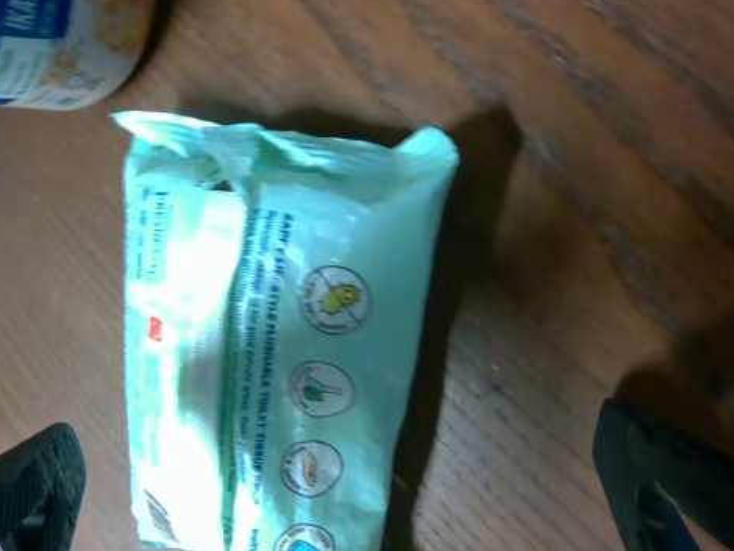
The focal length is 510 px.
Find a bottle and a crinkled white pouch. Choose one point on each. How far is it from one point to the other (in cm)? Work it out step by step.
Bottle: at (14, 49), depth ≈ 10.6 cm
Crinkled white pouch: at (278, 266), depth ≈ 9.1 cm
Gap in the image plane ≈ 7.4 cm
Depth gap = 10.6 - 9.1 = 1.5 cm
Distance = √(gap in the image plane² + depth gap²) = √(7.4² + 1.5²) = 7.6 cm
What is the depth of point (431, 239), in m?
0.094
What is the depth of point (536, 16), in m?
0.089
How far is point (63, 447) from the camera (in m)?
0.089
